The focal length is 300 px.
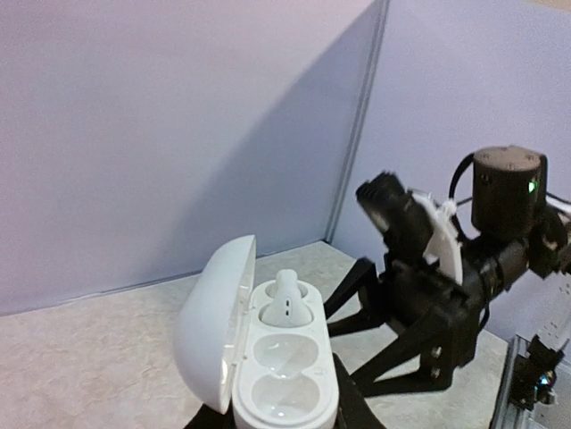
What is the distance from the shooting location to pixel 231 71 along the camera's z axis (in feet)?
1.95

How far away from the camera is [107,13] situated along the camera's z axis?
376 mm

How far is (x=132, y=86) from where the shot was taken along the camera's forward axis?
46.5cm

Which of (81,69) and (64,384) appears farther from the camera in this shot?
(81,69)

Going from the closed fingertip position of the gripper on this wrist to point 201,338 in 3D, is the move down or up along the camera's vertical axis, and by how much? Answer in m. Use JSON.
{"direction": "up", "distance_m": 0.025}

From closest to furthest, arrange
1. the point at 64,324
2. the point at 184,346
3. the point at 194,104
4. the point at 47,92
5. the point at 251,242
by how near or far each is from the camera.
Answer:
the point at 184,346 → the point at 251,242 → the point at 47,92 → the point at 64,324 → the point at 194,104

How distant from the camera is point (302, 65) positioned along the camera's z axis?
726 millimetres

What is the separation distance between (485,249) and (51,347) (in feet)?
1.99

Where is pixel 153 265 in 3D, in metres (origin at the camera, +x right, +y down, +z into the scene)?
(-0.289, 0.124, 0.631)

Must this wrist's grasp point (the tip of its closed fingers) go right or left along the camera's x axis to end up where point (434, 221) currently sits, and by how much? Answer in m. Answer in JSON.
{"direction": "right", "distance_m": 0.093}

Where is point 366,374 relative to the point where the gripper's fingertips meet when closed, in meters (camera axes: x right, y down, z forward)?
(0.050, 0.045, 0.067)

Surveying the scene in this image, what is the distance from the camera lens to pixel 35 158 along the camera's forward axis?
1.258 ft

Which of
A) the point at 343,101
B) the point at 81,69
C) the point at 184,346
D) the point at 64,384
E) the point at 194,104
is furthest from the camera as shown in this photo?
the point at 343,101

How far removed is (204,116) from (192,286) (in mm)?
371

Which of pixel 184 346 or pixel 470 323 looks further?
pixel 470 323

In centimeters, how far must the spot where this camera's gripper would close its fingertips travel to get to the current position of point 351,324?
16.5

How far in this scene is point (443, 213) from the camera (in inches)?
6.78

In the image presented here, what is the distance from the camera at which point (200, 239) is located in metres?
0.70

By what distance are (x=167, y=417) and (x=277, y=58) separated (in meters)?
0.74

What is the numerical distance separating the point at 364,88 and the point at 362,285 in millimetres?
873

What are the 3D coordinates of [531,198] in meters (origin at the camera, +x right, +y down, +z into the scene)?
(0.183, -0.009, 0.172)

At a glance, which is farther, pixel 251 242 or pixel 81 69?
pixel 81 69

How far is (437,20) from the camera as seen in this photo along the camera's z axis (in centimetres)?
73.6

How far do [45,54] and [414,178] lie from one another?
3.149 feet

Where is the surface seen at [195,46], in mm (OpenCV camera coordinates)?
(-169, -319, 516)

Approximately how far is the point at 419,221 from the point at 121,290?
60.3 cm

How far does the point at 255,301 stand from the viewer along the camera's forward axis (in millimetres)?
90
